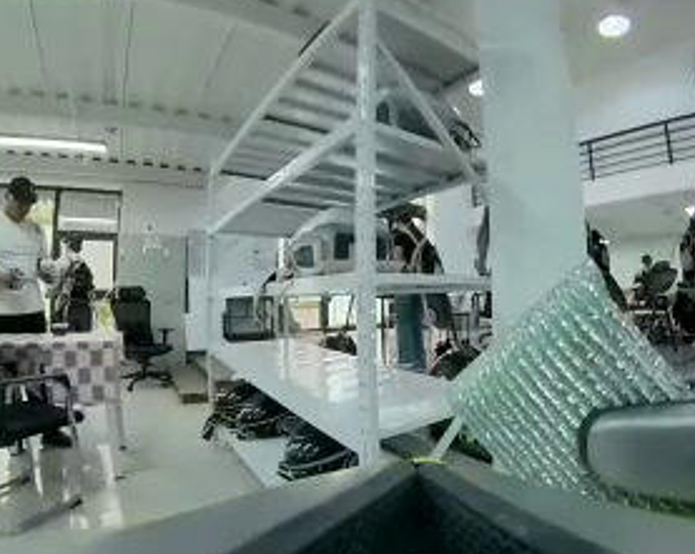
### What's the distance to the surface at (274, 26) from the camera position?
Looks like 227 centimeters.

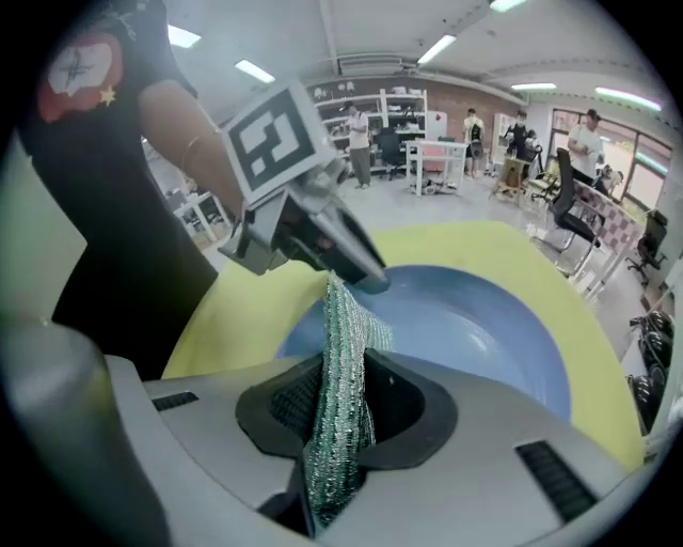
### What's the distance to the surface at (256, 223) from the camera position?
Looks like 12 centimeters.

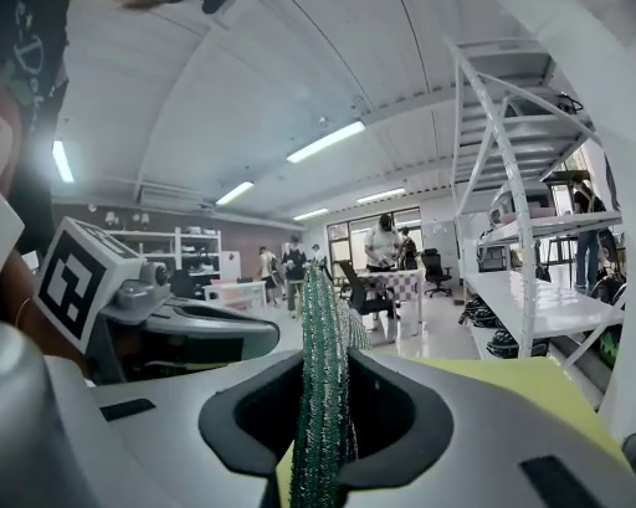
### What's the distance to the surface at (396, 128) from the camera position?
Looks like 249 centimeters.

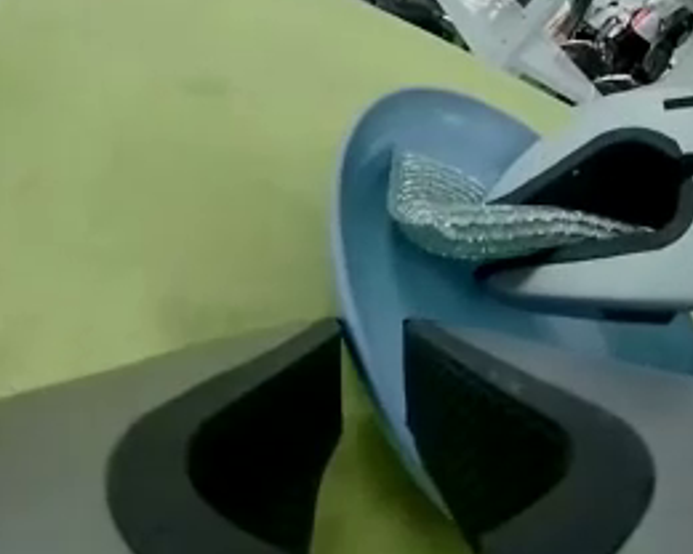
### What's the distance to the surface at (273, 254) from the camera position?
Looks like 15 centimeters.

